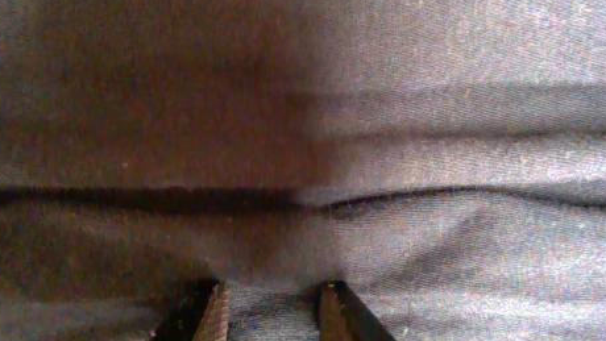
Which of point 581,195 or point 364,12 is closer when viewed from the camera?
point 364,12

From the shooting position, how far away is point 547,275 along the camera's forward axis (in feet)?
0.329

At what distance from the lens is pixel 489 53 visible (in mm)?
85

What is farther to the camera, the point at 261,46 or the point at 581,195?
the point at 581,195

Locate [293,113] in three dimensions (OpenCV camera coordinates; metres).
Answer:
(-0.002, -0.011, 0.083)

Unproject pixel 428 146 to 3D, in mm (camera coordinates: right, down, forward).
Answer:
(26, -5, 90)

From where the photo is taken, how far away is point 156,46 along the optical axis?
0.074 meters

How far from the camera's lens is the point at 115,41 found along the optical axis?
0.072 meters

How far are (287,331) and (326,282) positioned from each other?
0.67 inches

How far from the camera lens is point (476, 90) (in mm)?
87

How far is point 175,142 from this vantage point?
8.1cm

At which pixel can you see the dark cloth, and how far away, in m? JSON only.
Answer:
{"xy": [275, 146], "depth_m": 0.085}

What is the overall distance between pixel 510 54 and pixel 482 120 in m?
0.014

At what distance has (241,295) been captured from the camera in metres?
0.097

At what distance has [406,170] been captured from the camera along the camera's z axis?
0.296 feet

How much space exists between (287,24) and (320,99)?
16 millimetres

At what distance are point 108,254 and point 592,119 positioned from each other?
106mm
